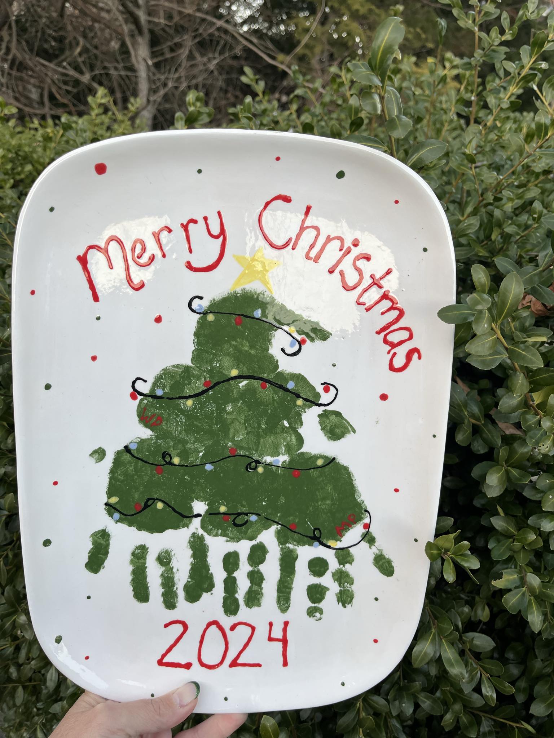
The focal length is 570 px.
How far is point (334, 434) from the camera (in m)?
0.378
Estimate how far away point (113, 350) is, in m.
0.378
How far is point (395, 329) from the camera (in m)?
0.372
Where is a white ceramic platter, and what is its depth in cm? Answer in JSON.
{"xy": [231, 414], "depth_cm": 38.3}
